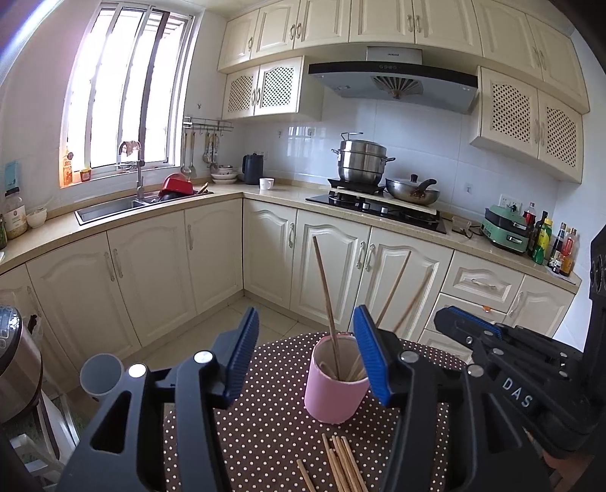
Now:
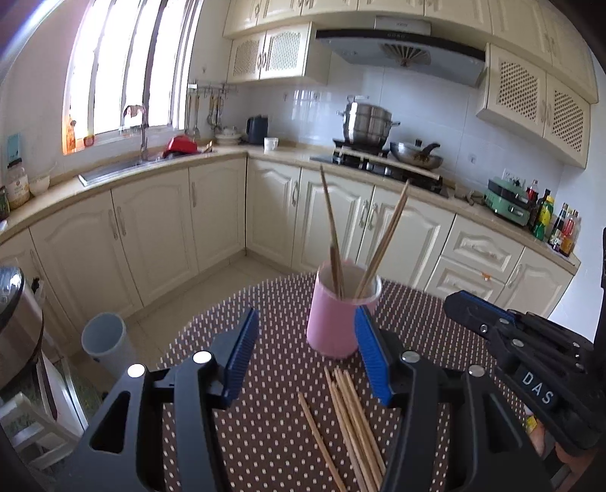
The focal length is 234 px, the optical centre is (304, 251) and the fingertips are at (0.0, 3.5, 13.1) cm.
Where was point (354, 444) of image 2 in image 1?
out of view
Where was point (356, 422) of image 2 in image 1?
[353, 484]
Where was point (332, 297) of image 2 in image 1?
[328, 377]
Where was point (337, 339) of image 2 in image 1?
[334, 410]
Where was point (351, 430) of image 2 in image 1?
[348, 489]
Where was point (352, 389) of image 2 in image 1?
[350, 454]
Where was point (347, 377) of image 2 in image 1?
[345, 442]
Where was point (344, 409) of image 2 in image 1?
[342, 473]
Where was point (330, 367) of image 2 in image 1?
[328, 433]
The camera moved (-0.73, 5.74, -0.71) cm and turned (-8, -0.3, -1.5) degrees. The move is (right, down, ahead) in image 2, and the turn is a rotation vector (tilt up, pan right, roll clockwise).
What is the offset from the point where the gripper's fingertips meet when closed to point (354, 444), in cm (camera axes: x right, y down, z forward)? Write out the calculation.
Same point in image 1: out of view, so can't triangulate
Estimated depth ≈ 18.6 cm
Right of the camera ≈ 5.5 cm
Down from the camera ≈ 21.2 cm
From the fingertips = (right, down, depth) - fingertips = (5.5, 21.2, 18.6) - (0.0, 3.5, 13.1) = (5.5, 17.7, 5.5) cm
Is that point where the fingertips would close? no
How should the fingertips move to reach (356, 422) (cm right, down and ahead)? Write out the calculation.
Same point in image 1: (353, 484)
Lens distortion: too large to triangulate
Estimated depth ≈ 21.3 cm
Right of the camera ≈ 6.1 cm
Down from the camera ≈ 19.9 cm
From the fingertips = (right, down, depth) - fingertips = (6.1, 19.9, 21.3) - (0.0, 3.5, 13.1) = (6.1, 16.4, 8.2) cm
Is that point where the fingertips would close? no
